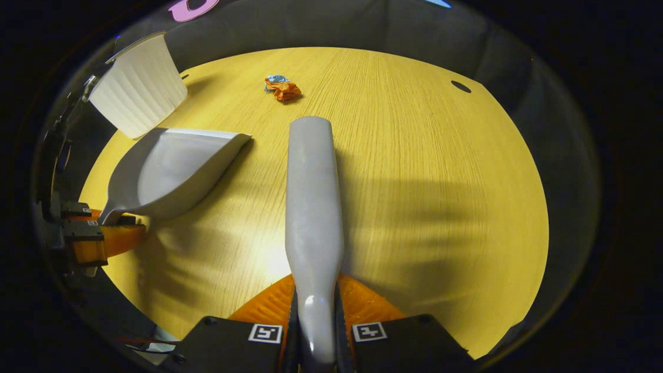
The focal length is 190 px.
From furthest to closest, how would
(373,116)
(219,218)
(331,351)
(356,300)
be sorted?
1. (373,116)
2. (219,218)
3. (356,300)
4. (331,351)

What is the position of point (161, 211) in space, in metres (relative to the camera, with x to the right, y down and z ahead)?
(-0.167, 0.021, 0.134)

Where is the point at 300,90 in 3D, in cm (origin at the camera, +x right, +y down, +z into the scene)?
(-4.2, -16.9, 26.3)

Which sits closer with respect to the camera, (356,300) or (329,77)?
(356,300)

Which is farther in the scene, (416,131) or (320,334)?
(416,131)

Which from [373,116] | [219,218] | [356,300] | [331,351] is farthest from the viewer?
[373,116]

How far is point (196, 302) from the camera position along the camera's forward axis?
117mm

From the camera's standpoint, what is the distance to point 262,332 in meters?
0.052

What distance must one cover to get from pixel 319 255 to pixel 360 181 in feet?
0.339

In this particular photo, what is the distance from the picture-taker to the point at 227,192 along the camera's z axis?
17.3 cm

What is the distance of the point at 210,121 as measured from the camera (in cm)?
23.0

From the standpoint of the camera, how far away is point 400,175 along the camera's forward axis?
7.24 inches

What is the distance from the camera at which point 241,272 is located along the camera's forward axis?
0.449 ft

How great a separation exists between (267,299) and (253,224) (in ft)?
0.288

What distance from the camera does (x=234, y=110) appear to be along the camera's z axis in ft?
0.793

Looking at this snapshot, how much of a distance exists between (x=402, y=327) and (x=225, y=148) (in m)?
0.214

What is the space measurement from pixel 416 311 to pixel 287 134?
0.242 m

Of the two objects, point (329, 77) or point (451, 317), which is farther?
point (329, 77)

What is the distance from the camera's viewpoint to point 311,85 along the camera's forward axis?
271 millimetres

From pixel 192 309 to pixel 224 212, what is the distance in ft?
0.397

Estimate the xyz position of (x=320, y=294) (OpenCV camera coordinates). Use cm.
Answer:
(-0.4, 6.0, 8.2)

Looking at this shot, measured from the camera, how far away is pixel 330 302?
8.1 centimetres

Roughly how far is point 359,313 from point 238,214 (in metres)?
0.141
